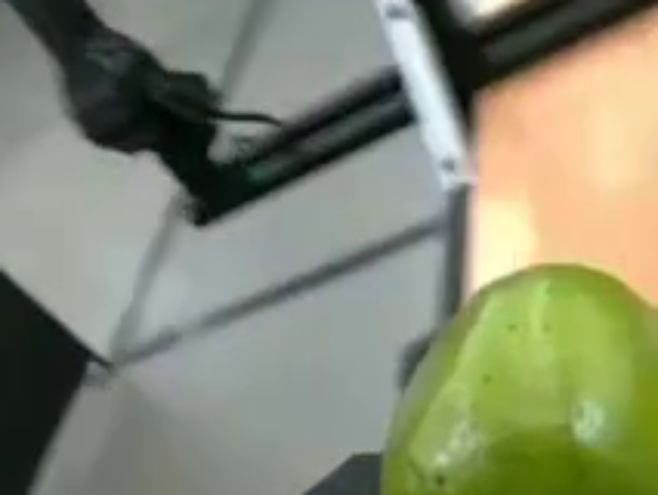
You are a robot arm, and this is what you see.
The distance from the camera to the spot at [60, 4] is 764 mm.
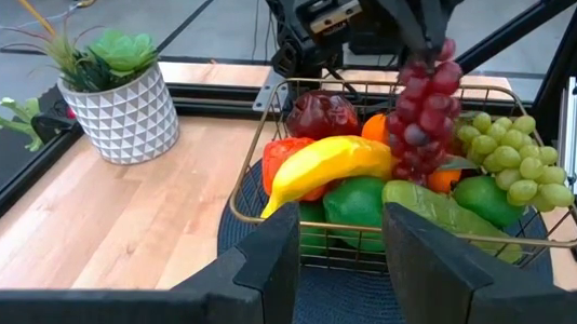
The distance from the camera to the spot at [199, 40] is 2876 mm.
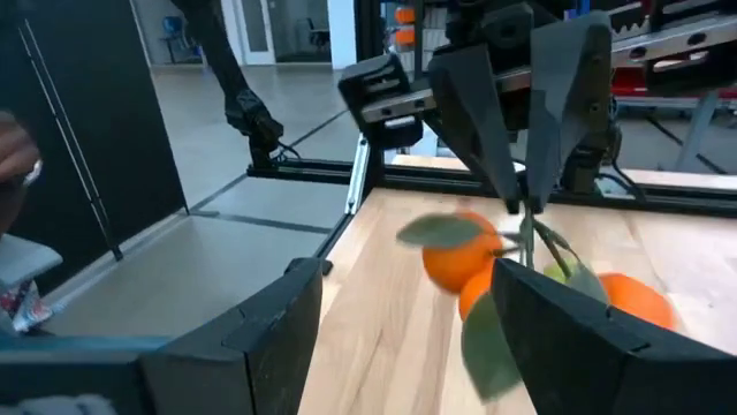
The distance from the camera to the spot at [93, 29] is 1755 mm.
